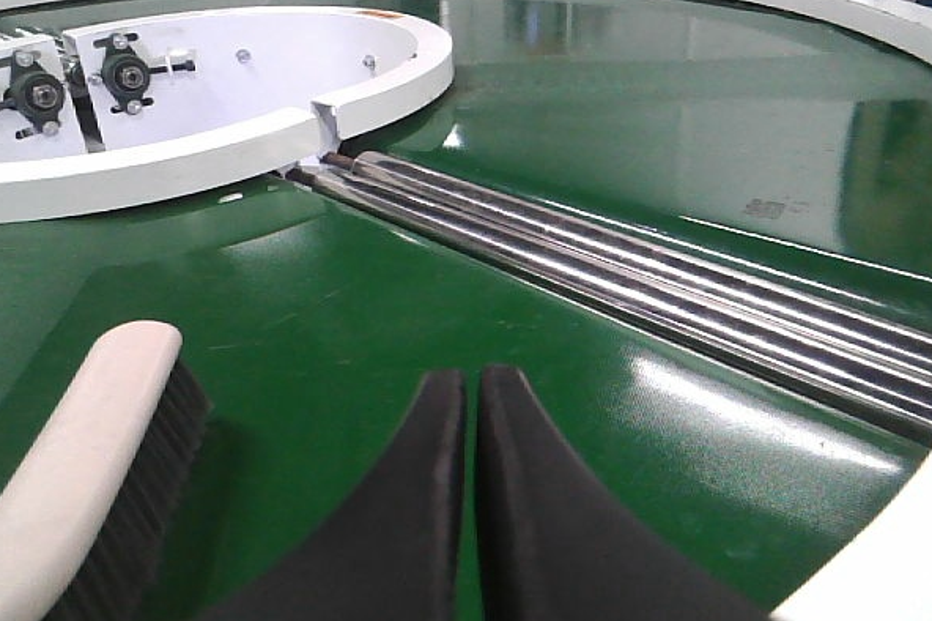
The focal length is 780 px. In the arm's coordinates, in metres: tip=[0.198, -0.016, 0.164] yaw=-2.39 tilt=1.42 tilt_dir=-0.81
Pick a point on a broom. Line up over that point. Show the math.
Broom: pixel (76, 461)
Where the gripper would land: below the picture
Offset right in the picture ≈ -0.134 m
Offset up in the picture ≈ 0.102 m
Picture right, in the arm's axes = (cos(yaw), sin(yaw)) = (cos(-2.39), sin(-2.39)) = (-0.731, -0.683)
Picture up, in the arm's axes = (-sin(yaw), cos(yaw)) = (0.683, -0.731)
Move = offset right * picture right + offset up * picture up = -0.134 * (-0.731, -0.683) + 0.102 * (0.683, -0.731) = (0.168, 0.017) m
Target = tip + move = (0.198, -0.016) + (0.168, 0.017) = (0.366, 0.001) m
Distance to move = sqrt(0.168^2 + 0.017^2) = 0.169 m
Lined up to begin with (within 0.02 m)? 0.169 >= 0.02, so no
